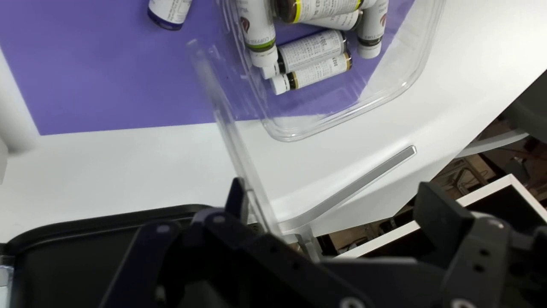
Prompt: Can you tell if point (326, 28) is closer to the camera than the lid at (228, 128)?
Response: Yes.

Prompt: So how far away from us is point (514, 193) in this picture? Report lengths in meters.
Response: 0.53 m.

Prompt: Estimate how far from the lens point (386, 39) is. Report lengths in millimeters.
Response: 322 mm.

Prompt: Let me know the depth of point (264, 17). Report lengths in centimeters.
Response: 22 cm.

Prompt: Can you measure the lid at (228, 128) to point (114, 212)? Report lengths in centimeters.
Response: 19 cm.

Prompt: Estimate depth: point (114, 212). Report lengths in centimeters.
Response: 40 cm.

